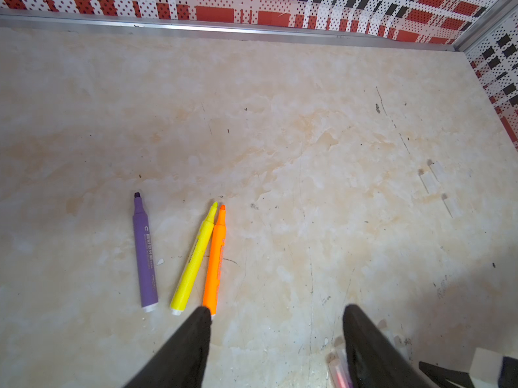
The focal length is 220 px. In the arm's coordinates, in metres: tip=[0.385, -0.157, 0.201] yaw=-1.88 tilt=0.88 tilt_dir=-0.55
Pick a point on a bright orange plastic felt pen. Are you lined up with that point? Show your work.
Bright orange plastic felt pen: pixel (212, 283)
Where the gripper would land, going straight down: (232, 298)
Gap right in the image ≈ -0.024 m
Gap up in the image ≈ 0.015 m
Image right, in the arm's axes = (cos(yaw), sin(yaw)) = (cos(-1.88), sin(-1.88)) = (-0.304, -0.953)
Image up, in the arm's axes = (-sin(yaw), cos(yaw)) = (0.953, -0.304)
Move = gap right × image right + gap up × image up = -0.024 × (-0.304, -0.953) + 0.015 × (0.953, -0.304) = (0.022, 0.018) m
Target = tip + move = (0.385, -0.157) + (0.022, 0.018) = (0.407, -0.139) m
Distance to move = √(0.022² + 0.018²) = 0.028 m
Lined up (within 0.02 m)? 0.028 ≥ 0.02, so no
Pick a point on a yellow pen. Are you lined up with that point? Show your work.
Yellow pen: pixel (186, 283)
Where the gripper would land, going straight down: (232, 298)
Gap right in the image ≈ -0.051 m
Gap up in the image ≈ 0.015 m
Image right, in the arm's axes = (cos(yaw), sin(yaw)) = (cos(-1.88), sin(-1.88)) = (-0.304, -0.953)
Image up, in the arm's axes = (-sin(yaw), cos(yaw)) = (0.953, -0.304)
Move = gap right × image right + gap up × image up = -0.051 × (-0.304, -0.953) + 0.015 × (0.953, -0.304) = (0.030, 0.044) m
Target = tip + move = (0.385, -0.157) + (0.030, 0.044) = (0.415, -0.113) m
Distance to move = √(0.030² + 0.044²) = 0.053 m
Lined up (within 0.02 m)? 0.053 ≥ 0.02, so no
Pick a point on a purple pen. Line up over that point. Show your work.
Purple pen: pixel (140, 219)
Where the gripper would land, going straight down: (232, 298)
Gap right in the image ≈ -0.108 m
Gap up in the image ≈ 0.078 m
Image right, in the arm's axes = (cos(yaw), sin(yaw)) = (cos(-1.88), sin(-1.88)) = (-0.304, -0.953)
Image up, in the arm's axes = (-sin(yaw), cos(yaw)) = (0.953, -0.304)
Move = gap right × image right + gap up × image up = -0.108 × (-0.304, -0.953) + 0.078 × (0.953, -0.304) = (0.107, 0.079) m
Target = tip + move = (0.385, -0.157) + (0.107, 0.079) = (0.492, -0.078) m
Distance to move = √(0.107² + 0.079²) = 0.133 m
Lined up to begin with (within 0.02 m)? 0.133 ≥ 0.02, so no
